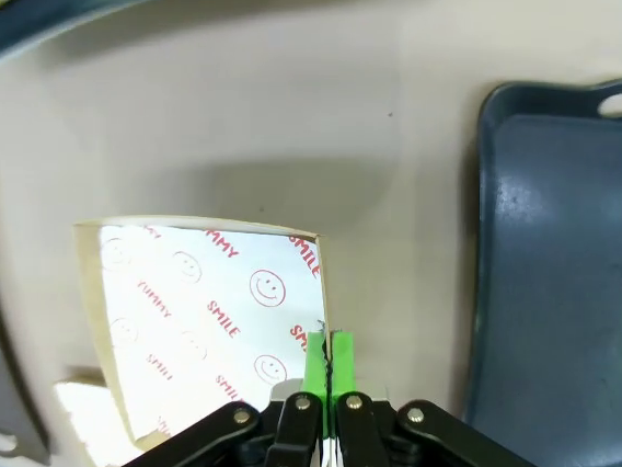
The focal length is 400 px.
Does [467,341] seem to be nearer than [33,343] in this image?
Yes

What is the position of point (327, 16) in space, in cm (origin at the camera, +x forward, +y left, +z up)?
(24.6, -1.1, 15.0)

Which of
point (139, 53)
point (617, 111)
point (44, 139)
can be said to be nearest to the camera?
point (617, 111)

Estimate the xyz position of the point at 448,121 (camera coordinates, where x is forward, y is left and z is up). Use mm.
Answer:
(251, -92, 77)

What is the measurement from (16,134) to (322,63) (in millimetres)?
299

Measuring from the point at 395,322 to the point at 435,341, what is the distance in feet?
0.116

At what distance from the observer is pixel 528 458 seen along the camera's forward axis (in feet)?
0.959

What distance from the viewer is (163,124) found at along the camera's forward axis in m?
0.281

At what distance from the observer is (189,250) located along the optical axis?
6.22 inches

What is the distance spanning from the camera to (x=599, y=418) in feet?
0.897

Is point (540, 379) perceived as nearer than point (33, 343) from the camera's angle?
Yes

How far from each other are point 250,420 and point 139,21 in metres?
0.302

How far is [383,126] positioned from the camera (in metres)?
0.258

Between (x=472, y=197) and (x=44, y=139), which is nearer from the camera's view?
(x=472, y=197)

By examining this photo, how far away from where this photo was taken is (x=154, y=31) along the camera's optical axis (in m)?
0.265

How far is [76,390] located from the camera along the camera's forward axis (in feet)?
1.075

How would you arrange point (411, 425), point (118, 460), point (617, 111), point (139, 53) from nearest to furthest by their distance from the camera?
point (411, 425), point (617, 111), point (139, 53), point (118, 460)

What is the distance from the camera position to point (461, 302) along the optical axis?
277mm

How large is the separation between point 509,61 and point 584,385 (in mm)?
273

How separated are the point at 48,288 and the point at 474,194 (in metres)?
0.394

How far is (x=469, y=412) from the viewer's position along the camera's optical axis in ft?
0.940

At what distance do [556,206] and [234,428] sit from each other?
0.258 metres

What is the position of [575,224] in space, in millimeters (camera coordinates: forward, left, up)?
(246, -193, 9)
